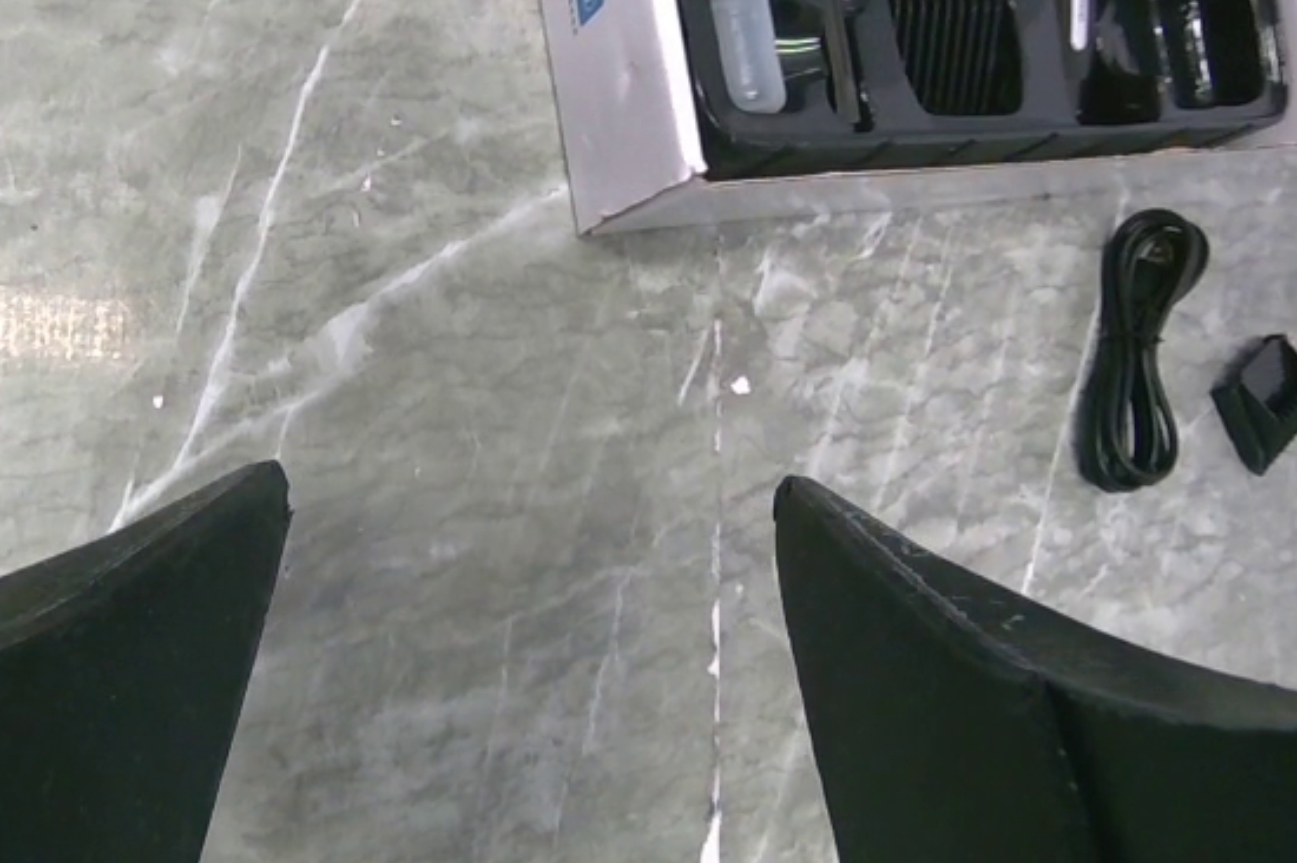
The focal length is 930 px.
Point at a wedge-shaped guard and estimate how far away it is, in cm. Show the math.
Position in the image: (1260, 402)
Edges: (1228, 365), (1296, 433)
Span in the image = √((1296 − 1228)² + (433 − 365)²) = 96 px
Real span ≈ 4.1 cm
Depth = focal length × real span ÷ span in the image = 930 × 4.1 ÷ 96 = 39.7 cm
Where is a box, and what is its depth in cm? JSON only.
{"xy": [628, 71], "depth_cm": 22.5}
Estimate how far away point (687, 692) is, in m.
0.269
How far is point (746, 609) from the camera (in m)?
0.280
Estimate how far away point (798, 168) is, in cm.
22.8
